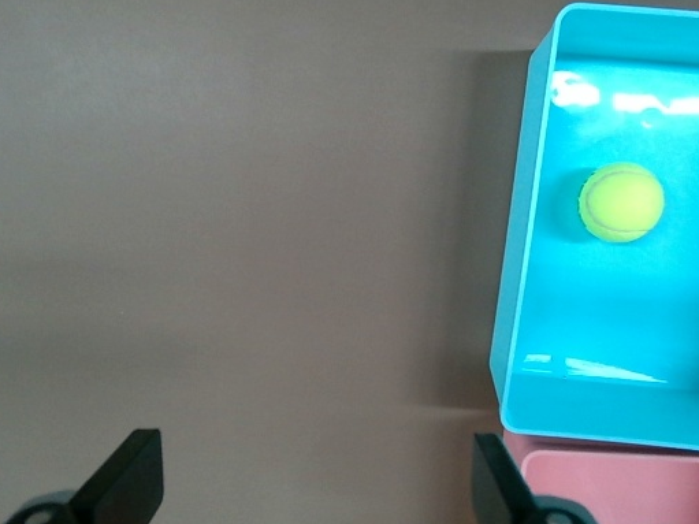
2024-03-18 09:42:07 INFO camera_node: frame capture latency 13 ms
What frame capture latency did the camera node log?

The camera node logged a frame capture latency of 13 ms.

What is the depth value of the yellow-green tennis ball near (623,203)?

0.412 m

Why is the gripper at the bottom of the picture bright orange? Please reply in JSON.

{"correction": "The gripper isn't bright orange; its fingers are black."}

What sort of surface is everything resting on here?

A plain, smooth grey-brown surface

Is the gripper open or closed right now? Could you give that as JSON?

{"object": "gripper", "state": "open"}

